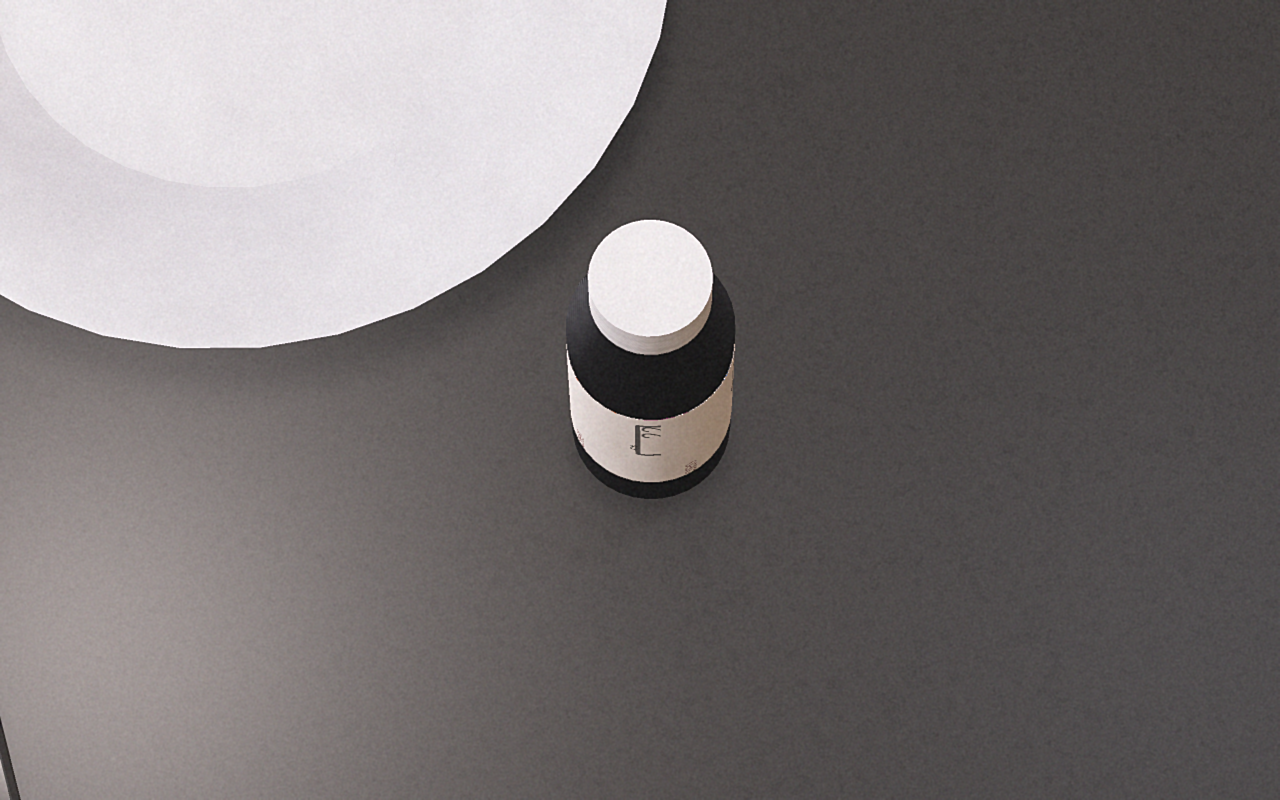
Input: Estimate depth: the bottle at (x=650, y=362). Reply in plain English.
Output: The camera is separated from the bottle at (x=650, y=362) by 946 millimeters.
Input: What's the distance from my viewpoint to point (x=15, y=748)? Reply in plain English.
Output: Along the camera's viewing axis, point (x=15, y=748) is 1009 millimeters out.
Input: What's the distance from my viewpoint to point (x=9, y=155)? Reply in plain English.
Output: In camera coordinates, point (x=9, y=155) has a depth of 1053 millimeters.
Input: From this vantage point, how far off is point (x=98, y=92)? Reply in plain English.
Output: From the viewpoint of this photo, point (x=98, y=92) is 1065 millimeters away.
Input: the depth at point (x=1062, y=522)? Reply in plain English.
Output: Measured from the camera, point (x=1062, y=522) is 1028 millimeters away.
